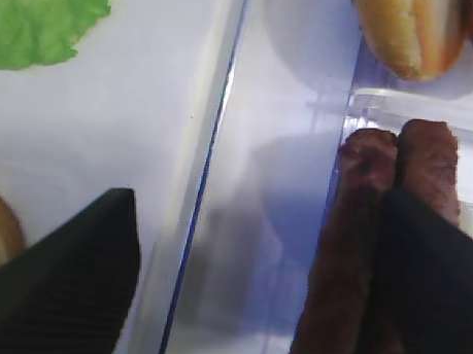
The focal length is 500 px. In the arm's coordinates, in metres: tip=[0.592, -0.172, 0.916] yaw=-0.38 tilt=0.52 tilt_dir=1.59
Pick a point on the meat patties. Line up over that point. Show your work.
Meat patties: pixel (367, 241)
Where the gripper would land: (308, 190)
Error right in the picture: about 0.025 m
Error up in the picture: about -0.006 m
Picture right, in the arm's axes = (cos(yaw), sin(yaw)) = (cos(-0.38), sin(-0.38)) = (0.929, -0.371)
Picture up, in the arm's axes = (-sin(yaw), cos(yaw)) = (0.371, 0.929)
Move = error right * picture right + error up * picture up = 0.025 * (0.929, -0.371) + (-0.006) * (0.371, 0.929) = (0.021, -0.015) m
New position = tip + move = (0.592, -0.172) + (0.021, -0.015) = (0.613, -0.187) m
Distance to move = sqrt(0.021^2 + (-0.015)^2) = 0.026 m
Lined up already (within 0.02 m)? 0.026 >= 0.02, so no
